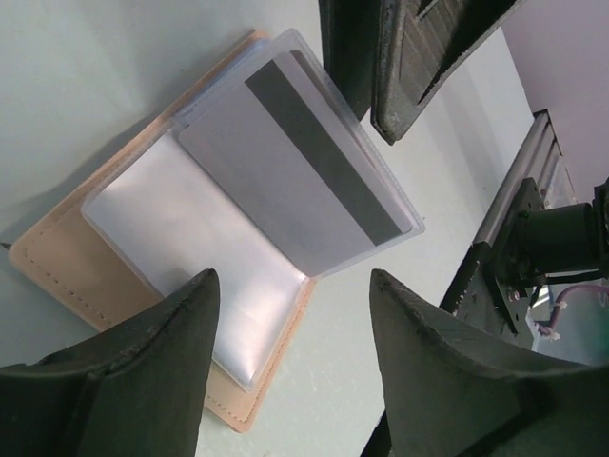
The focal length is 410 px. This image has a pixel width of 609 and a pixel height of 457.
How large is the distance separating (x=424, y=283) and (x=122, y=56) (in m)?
0.224

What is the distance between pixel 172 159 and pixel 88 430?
113mm

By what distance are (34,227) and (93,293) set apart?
1.07 inches

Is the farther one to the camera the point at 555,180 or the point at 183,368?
the point at 555,180

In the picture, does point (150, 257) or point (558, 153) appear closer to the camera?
point (150, 257)

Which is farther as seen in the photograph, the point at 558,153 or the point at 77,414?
the point at 558,153

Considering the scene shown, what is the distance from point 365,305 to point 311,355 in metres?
0.051

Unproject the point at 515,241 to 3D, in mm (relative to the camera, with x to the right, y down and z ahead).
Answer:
(198, 12, 386)

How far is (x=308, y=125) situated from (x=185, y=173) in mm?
51

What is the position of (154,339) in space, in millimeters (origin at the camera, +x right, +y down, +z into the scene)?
(-31, 23, 83)

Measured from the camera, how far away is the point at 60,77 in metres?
0.136

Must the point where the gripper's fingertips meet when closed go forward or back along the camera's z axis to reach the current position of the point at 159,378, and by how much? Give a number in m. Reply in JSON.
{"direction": "back", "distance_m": 0.065}

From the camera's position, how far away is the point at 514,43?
0.598 m

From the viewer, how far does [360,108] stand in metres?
0.154

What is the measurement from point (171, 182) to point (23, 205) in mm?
48

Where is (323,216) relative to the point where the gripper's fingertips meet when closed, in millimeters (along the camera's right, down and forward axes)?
(11, -23, 17)

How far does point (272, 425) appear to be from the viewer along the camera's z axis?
17.2 cm

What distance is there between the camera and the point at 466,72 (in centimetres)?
41.4

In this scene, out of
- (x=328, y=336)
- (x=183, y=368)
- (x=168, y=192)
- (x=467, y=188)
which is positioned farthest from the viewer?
(x=467, y=188)

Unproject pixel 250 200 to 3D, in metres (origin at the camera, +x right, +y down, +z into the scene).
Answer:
(-0.022, -0.011, 0.165)

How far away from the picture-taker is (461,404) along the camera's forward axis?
0.218ft

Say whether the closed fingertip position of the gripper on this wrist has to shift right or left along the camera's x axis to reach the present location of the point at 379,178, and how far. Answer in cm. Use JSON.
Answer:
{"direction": "right", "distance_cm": 3.2}

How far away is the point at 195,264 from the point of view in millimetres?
154

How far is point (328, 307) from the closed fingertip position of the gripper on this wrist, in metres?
0.067

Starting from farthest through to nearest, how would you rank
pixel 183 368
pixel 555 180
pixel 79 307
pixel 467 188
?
pixel 555 180, pixel 467 188, pixel 79 307, pixel 183 368

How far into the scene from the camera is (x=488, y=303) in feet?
1.129

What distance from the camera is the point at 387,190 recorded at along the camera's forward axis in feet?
0.516
